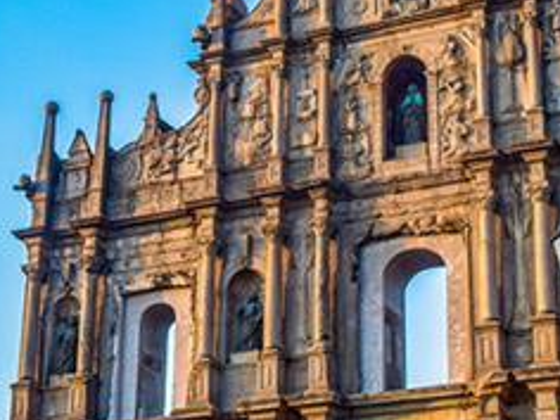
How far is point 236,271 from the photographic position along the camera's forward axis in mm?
31355

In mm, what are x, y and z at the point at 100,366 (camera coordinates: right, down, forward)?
(-3691, 3217, 31830)

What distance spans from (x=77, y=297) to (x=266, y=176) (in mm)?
4844

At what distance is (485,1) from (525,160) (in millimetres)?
3668

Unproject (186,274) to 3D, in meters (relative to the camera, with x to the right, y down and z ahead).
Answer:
(-1.94, 1.32, 31.88)

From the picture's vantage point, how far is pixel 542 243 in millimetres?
28558

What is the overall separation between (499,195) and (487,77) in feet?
8.31

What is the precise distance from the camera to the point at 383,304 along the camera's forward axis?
2984cm

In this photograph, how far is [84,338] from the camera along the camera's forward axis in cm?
3183

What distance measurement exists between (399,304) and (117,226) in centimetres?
641

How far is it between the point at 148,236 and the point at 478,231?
7.40 metres

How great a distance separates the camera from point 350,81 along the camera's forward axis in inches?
1257

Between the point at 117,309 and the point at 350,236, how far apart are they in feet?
17.5

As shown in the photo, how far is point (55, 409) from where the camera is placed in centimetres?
3175

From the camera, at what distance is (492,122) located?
29828 millimetres

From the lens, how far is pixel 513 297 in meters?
28.6

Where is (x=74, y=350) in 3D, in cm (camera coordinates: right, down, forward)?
(-428, 291, 3215)

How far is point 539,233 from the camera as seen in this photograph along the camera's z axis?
28656mm
